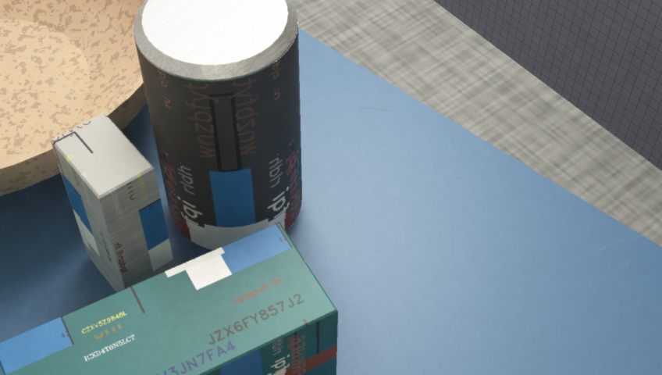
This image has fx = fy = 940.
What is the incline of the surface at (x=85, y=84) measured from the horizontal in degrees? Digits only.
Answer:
1
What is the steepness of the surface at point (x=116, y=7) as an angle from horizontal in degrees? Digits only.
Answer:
34
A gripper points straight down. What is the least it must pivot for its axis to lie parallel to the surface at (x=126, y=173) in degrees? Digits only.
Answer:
90
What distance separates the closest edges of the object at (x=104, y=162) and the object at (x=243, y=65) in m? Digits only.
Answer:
0.016
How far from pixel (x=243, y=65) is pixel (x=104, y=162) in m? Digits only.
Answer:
0.070
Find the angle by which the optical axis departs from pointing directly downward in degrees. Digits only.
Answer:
39
